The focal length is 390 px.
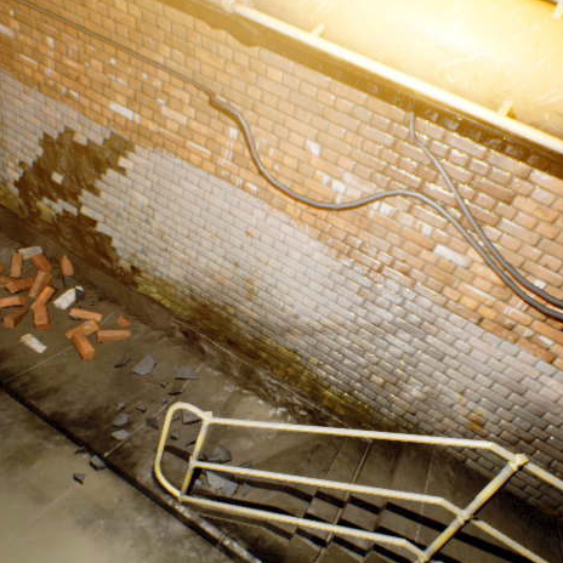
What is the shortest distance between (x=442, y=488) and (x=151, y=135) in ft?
13.9

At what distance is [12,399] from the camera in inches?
150

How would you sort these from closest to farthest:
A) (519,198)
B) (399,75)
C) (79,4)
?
(399,75) < (519,198) < (79,4)

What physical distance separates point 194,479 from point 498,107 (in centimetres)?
349

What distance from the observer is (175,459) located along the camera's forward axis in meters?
3.56

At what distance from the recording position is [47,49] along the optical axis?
14.4ft

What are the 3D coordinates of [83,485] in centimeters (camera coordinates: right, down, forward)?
(-165, 173, 326)

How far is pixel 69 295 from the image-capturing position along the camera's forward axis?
15.5ft

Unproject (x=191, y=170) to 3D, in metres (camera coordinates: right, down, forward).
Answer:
(-0.84, -1.04, 3.99)

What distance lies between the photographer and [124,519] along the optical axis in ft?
10.2

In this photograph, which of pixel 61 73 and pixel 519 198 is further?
pixel 61 73

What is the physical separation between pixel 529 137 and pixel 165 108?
10.5 feet

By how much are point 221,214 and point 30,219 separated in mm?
2820

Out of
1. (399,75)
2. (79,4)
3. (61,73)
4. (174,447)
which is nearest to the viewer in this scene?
(399,75)

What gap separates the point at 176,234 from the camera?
4308 mm

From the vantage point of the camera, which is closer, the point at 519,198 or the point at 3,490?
the point at 519,198

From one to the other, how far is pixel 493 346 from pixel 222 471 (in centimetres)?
264

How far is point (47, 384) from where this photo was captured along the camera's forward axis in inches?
154

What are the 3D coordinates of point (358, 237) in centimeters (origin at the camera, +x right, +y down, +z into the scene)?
(68, -36, 334)

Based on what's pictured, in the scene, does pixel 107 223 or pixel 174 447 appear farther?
pixel 107 223

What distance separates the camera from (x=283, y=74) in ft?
10.5

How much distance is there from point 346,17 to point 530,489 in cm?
391

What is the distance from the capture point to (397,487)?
2948mm
